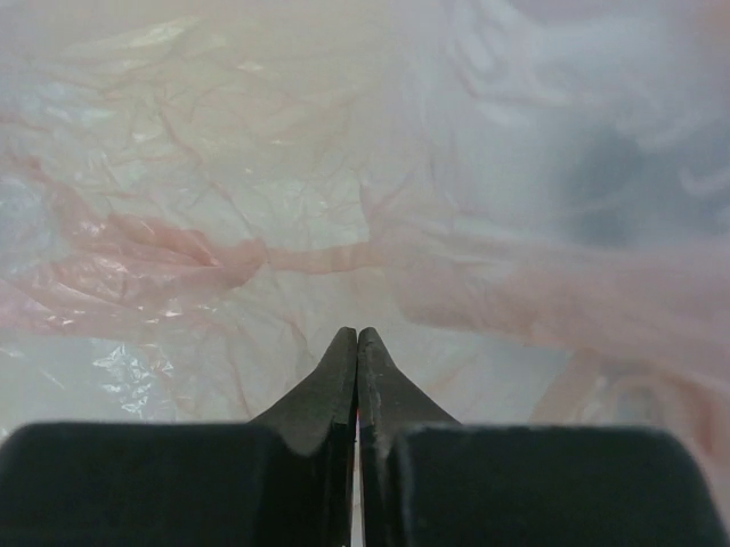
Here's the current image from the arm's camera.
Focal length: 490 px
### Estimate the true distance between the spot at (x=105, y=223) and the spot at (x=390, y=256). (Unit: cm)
approx 18.1 centimetres

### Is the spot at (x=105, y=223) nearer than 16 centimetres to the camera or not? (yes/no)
No

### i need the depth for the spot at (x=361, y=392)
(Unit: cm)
The spot at (x=361, y=392) sits about 9.6 centimetres away.

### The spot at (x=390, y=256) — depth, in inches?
The depth is 12.1 inches.

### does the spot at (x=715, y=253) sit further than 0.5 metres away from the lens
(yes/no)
No

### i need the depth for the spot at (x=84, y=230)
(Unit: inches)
Looks like 12.1 inches.

